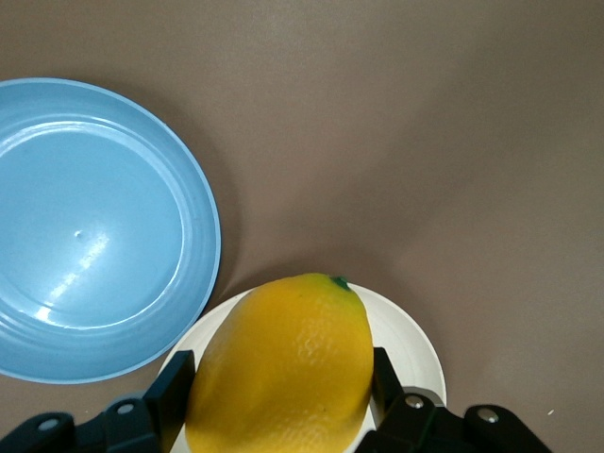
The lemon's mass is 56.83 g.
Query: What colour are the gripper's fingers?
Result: Black
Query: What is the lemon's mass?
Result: The lemon's mass is 56.83 g.
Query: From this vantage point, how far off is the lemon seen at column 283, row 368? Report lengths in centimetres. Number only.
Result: 11.4
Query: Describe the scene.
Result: A black two-fingered gripper holds a yellow lemon over a white plate. A blue plate lies to the left, partly out of view. Both plates rest on a plain brownish surface.
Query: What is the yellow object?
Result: It is a lemon, possibly an artificial one.
